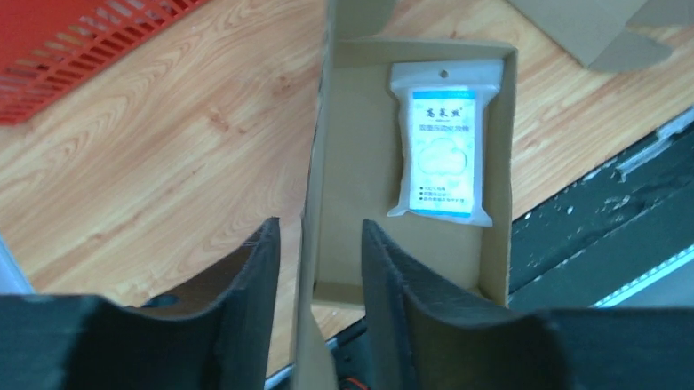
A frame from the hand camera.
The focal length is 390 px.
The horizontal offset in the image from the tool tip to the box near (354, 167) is 36mm right.
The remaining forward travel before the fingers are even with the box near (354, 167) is 206mm.
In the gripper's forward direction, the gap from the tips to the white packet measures 231mm.
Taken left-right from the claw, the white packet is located 120mm right.
